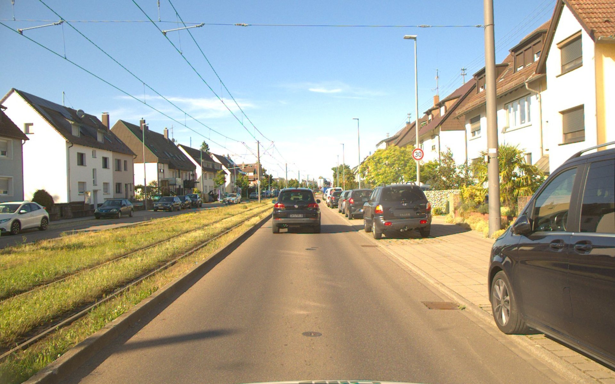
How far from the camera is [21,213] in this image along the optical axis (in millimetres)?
24148

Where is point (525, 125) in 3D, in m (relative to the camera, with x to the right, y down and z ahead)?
(11.45, -3.25, 27.86)

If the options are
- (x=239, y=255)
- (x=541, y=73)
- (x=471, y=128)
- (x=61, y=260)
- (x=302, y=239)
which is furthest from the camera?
(x=471, y=128)

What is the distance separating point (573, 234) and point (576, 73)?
60.9 ft

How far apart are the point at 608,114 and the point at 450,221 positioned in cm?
682

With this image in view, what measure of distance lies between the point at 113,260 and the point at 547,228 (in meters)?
9.91

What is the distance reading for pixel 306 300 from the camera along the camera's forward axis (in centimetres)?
763

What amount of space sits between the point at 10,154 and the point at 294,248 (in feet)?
116

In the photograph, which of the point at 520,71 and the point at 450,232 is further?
the point at 520,71

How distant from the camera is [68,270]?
34.5 feet

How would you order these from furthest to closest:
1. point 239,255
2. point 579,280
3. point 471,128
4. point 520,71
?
point 471,128 > point 520,71 > point 239,255 > point 579,280

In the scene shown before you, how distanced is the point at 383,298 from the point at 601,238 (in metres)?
4.32

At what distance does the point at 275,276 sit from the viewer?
32.0 feet

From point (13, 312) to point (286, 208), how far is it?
1236cm

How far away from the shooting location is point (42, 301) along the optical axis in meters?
7.27

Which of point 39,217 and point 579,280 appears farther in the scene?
point 39,217

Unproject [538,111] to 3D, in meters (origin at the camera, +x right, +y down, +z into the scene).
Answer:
(11.34, -3.69, 25.99)

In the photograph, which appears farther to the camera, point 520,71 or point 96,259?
point 520,71

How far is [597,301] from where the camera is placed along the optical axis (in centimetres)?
398

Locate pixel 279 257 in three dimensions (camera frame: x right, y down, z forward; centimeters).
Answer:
(-80, 159, 1262)

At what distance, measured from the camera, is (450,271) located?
1001 centimetres

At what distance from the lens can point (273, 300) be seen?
753 centimetres

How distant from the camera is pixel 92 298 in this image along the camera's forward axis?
7488 millimetres
